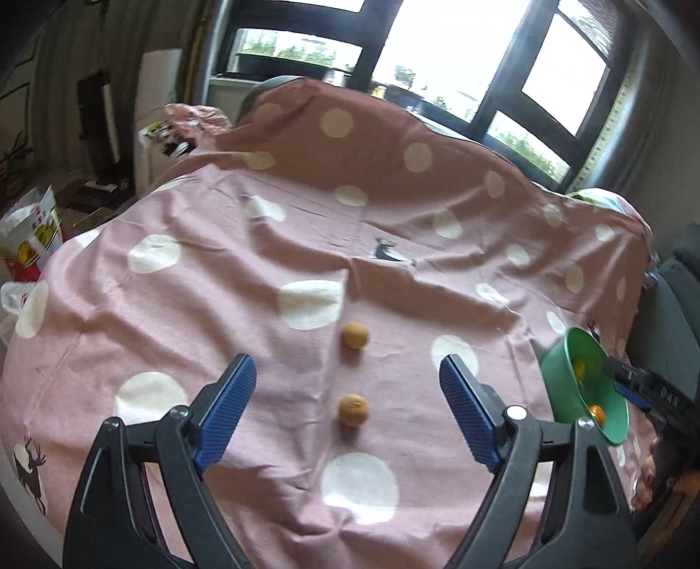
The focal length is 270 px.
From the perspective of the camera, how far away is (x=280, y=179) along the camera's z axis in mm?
459

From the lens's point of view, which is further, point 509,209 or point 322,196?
point 509,209

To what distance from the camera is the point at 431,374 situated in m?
0.272

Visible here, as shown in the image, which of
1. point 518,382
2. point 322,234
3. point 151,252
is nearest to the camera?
point 151,252

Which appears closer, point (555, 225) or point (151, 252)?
point (151, 252)

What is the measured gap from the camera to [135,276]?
21.9 cm

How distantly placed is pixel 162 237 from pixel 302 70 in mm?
1115

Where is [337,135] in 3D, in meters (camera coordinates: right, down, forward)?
(-0.028, -0.320, 0.503)

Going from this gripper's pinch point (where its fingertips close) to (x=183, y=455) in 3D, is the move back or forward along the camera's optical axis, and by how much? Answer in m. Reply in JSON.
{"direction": "back", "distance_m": 0.082}

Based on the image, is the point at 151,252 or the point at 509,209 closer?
the point at 151,252

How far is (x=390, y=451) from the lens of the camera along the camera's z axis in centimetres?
19.8

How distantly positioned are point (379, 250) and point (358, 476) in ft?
1.016

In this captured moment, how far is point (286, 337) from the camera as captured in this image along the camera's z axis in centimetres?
23.3

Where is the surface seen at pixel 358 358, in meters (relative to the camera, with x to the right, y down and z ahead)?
(0.007, 0.071, 0.260)

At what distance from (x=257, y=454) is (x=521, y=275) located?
0.581m

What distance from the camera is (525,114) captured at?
89.3 centimetres

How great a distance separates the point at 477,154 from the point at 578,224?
1.192ft

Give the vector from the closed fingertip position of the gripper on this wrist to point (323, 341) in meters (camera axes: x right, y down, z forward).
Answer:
(-0.024, 0.011, 0.094)

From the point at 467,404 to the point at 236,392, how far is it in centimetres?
8.4

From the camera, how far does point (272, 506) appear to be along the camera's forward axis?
122 mm

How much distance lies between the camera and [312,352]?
0.216 meters

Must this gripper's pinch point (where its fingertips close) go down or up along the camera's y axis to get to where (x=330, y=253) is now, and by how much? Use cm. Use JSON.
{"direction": "up", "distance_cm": 7.3}

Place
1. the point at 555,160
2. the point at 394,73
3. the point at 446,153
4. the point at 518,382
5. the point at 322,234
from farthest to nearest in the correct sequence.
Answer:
the point at 555,160
the point at 394,73
the point at 446,153
the point at 322,234
the point at 518,382

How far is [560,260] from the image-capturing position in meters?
0.530

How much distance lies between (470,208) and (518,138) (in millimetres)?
997

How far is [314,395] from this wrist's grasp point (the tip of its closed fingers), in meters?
0.076

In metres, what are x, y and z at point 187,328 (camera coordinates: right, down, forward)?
(-0.151, 0.038, 0.212)
